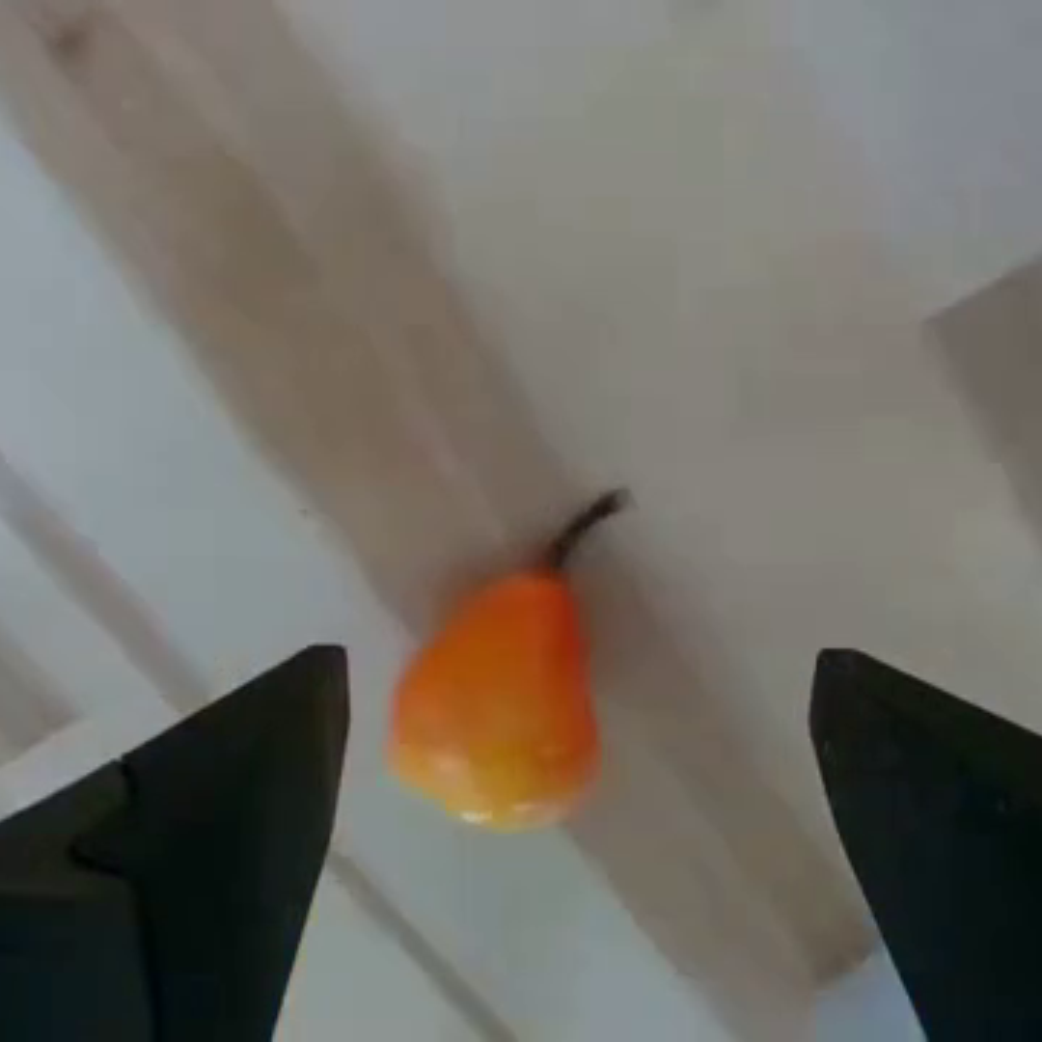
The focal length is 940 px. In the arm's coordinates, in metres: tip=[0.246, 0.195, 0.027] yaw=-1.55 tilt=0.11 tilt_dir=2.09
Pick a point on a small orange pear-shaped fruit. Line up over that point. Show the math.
Small orange pear-shaped fruit: pixel (502, 696)
Spot straight below the gripper: (588, 553)
Error right in the picture ≈ -0.011 m
Error up in the picture ≈ -0.012 m
Picture right, in the arm's axes = (cos(yaw), sin(yaw)) = (cos(-1.55), sin(-1.55)) = (0.021, -1.000)
Picture up, in the arm's axes = (-sin(yaw), cos(yaw)) = (1.000, 0.021)
Move = error right × picture right + error up × picture up = -0.011 × (0.021, -1.000) + (-0.012) × (1.000, 0.021) = (-0.012, 0.011) m
New position = tip + move = (0.246, 0.195) + (-0.012, 0.011) = (0.234, 0.206) m
Length of the move = √((-0.012)² + 0.011²) = 0.016 m
Lined up before the move (within 0.02 m)? 0.016 < 0.02, so yes
